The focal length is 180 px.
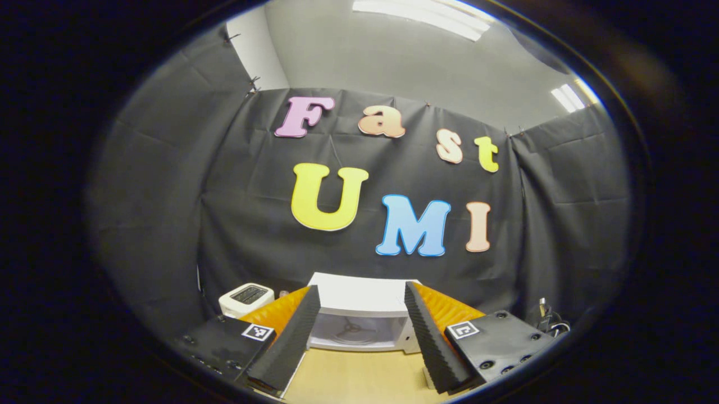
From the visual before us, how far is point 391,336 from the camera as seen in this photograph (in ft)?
1.549

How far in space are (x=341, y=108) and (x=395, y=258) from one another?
37.99 inches

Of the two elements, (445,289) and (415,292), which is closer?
(415,292)

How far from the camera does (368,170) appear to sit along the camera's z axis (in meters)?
0.843

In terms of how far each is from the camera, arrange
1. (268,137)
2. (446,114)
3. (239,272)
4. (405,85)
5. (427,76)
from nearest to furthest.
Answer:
(239,272)
(268,137)
(446,114)
(427,76)
(405,85)

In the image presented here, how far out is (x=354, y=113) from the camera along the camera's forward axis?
90.1 centimetres

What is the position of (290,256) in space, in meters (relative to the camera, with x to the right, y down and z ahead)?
(-0.307, 0.249, 0.713)

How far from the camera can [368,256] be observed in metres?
0.772

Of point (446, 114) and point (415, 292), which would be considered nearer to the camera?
point (415, 292)

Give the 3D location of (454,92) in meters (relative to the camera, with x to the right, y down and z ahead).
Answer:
(1.164, -1.596, 1.560)

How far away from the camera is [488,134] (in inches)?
37.34

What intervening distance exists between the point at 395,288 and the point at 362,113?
0.991m

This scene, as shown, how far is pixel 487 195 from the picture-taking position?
33.81 inches

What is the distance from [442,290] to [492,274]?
0.323 m

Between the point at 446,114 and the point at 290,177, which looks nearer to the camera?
the point at 290,177

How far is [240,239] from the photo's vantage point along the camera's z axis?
0.681 m

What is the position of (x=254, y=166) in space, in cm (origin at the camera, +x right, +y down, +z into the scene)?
(-52.4, -22.1, 75.6)

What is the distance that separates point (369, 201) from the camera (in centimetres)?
81.5

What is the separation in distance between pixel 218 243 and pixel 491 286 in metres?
1.460

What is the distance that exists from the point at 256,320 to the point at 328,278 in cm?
57.5

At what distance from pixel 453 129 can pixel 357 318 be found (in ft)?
4.176

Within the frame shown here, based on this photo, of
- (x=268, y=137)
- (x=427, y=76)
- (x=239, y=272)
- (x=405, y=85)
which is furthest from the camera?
(x=405, y=85)

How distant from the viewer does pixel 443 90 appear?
159.8cm
